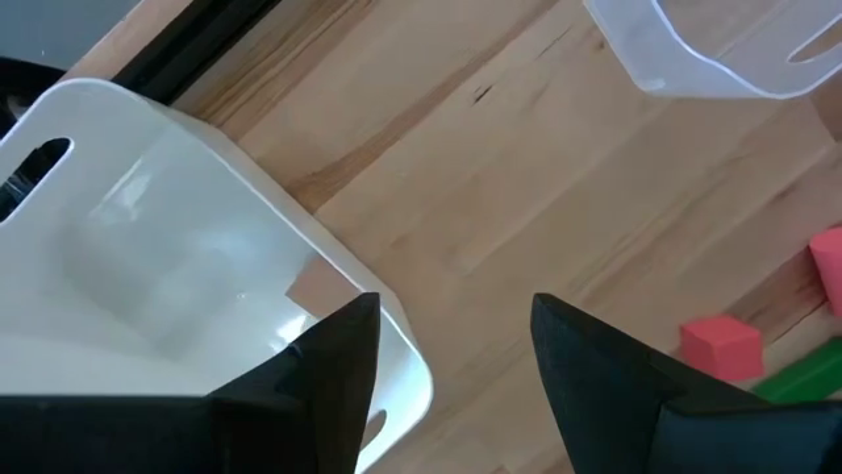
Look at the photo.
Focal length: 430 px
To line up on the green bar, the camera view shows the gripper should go down.
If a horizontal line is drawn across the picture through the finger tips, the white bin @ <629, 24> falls above it.
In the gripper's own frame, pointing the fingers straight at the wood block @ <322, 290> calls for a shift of 0.066m left and 0.050m down.
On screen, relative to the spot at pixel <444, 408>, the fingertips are higher.
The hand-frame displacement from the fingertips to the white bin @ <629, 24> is 0.105m right, 0.089m up and 0.170m forward.
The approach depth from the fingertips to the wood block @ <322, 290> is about 0.114m.
